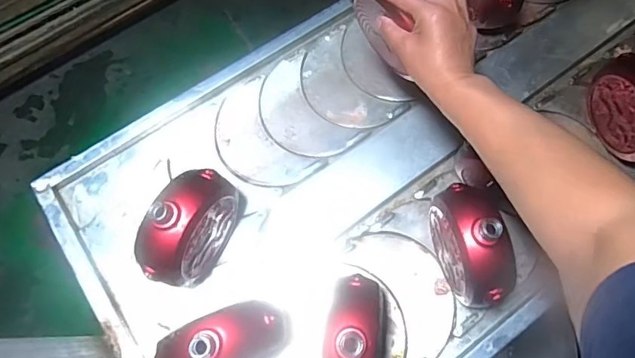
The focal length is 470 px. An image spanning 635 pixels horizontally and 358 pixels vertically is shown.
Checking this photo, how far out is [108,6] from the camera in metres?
1.415

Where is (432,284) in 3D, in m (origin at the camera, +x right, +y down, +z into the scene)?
(0.153, 0.140, 0.624)

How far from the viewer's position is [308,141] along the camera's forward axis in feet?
2.272

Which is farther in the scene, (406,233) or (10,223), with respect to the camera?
(10,223)

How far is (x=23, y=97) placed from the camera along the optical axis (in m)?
1.504

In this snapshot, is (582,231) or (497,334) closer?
(582,231)

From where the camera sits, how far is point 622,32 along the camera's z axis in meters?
0.695

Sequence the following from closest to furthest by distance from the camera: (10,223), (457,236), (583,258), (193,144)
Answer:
(583,258) → (457,236) → (193,144) → (10,223)

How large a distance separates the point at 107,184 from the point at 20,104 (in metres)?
1.029

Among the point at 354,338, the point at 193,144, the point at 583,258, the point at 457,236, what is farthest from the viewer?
the point at 193,144

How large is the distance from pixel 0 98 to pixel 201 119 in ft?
3.616

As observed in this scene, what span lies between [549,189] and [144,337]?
53.0cm

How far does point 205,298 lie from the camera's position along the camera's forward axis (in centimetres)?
66.6

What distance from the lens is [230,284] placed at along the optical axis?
0.670m

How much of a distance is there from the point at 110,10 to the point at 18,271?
0.791m

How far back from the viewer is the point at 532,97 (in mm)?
683

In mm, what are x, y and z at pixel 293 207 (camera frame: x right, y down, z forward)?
(-32, 39, 674)

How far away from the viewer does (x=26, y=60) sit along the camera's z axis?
4.526 ft

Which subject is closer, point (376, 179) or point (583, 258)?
point (583, 258)

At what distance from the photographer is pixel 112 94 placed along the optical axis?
4.902 ft

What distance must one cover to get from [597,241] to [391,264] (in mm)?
370

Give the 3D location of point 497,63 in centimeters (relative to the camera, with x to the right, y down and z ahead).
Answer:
(27.6, -17.5, 68.6)

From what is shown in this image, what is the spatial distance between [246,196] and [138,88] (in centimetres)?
99.0
